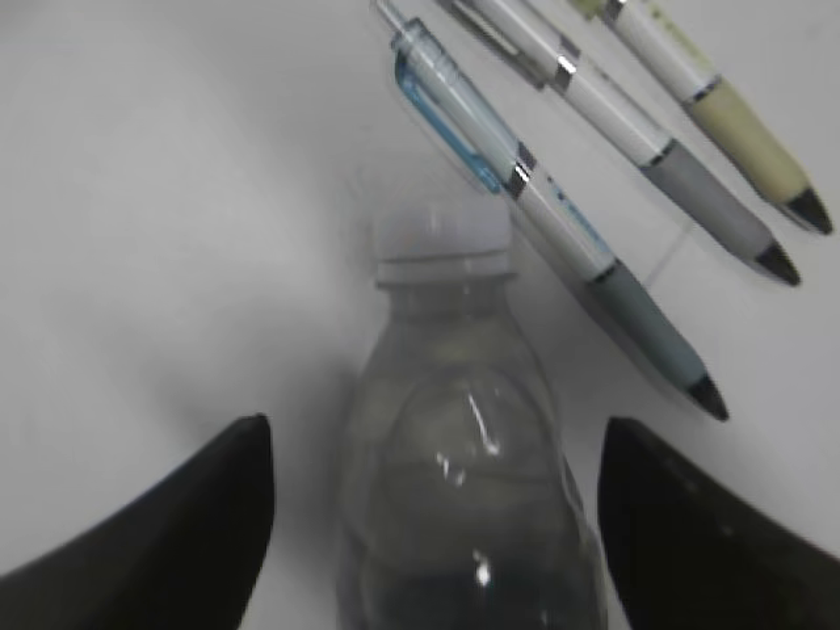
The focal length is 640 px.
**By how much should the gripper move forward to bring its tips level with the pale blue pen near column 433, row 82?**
Roughly 8.7 centimetres.

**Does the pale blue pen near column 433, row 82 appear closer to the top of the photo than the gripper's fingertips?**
Yes.

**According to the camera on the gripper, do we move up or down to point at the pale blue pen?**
Up.

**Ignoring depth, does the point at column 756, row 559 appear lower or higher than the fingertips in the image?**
Lower.

